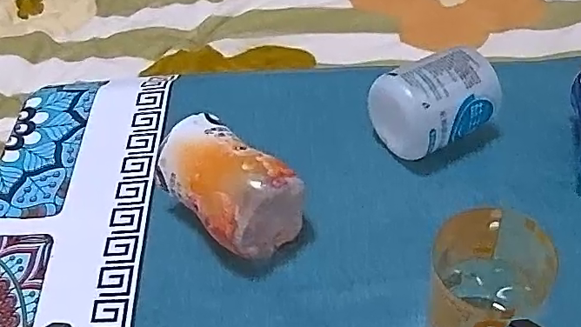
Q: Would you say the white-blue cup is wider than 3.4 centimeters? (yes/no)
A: yes
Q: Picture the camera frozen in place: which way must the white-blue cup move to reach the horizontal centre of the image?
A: left
